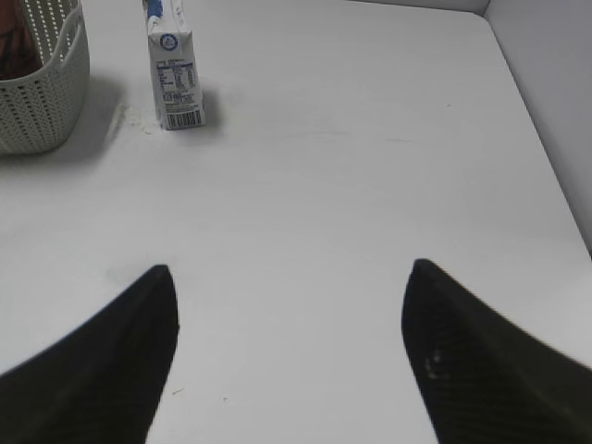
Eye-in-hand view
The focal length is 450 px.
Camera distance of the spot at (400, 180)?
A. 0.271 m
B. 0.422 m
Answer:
B
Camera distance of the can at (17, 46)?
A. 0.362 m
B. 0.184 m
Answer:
A
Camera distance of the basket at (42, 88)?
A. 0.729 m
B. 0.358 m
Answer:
B
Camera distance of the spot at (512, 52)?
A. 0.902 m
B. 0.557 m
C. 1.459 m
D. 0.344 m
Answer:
B
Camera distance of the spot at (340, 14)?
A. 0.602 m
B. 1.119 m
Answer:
A
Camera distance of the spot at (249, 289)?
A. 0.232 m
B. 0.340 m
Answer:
B
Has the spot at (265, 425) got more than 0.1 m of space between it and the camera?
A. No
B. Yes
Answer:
B
